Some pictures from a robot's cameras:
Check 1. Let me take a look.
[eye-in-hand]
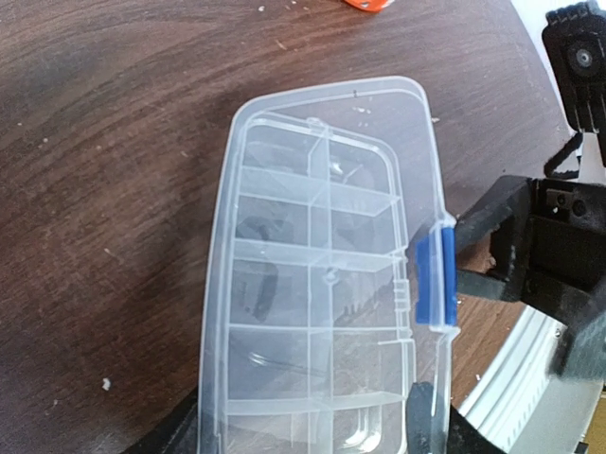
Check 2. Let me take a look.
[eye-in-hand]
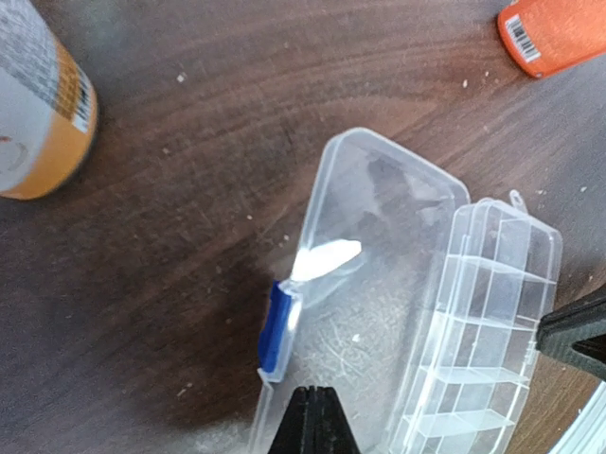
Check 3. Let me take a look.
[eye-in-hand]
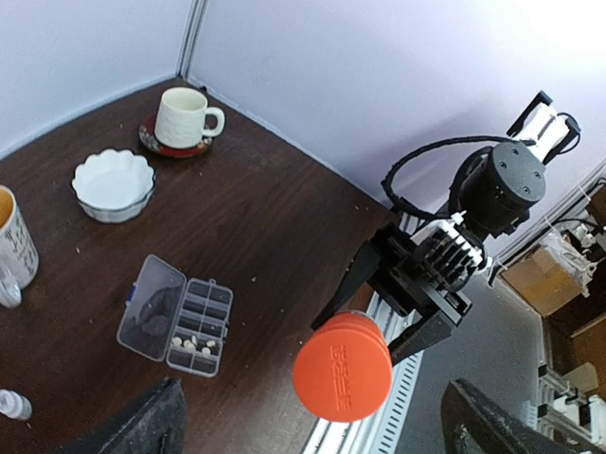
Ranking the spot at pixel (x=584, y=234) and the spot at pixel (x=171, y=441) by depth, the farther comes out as the spot at pixel (x=584, y=234).
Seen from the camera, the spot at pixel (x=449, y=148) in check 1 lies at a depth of 191mm.
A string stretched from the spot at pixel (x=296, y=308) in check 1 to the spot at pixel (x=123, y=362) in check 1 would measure 68mm.
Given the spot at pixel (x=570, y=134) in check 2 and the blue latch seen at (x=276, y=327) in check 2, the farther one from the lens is the spot at pixel (x=570, y=134) in check 2.
